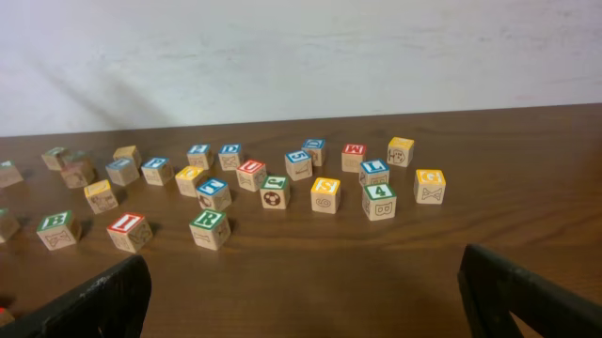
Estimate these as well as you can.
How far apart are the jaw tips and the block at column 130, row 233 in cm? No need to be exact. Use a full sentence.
The Euclidean distance from the gripper fingertips to the block at column 130, row 233 is 30 cm.
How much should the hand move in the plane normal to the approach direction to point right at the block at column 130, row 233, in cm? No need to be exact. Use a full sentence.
To center the block at column 130, row 233 on the tool axis, the gripper moves 18 cm left and 13 cm down.
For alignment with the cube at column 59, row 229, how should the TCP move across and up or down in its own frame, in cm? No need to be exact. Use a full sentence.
Aligning the claw with the cube at column 59, row 229 in the gripper frame takes 27 cm left and 14 cm down.
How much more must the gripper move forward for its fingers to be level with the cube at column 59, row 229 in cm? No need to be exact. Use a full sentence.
To be level with the cube at column 59, row 229, the gripper must still advance 21 cm.
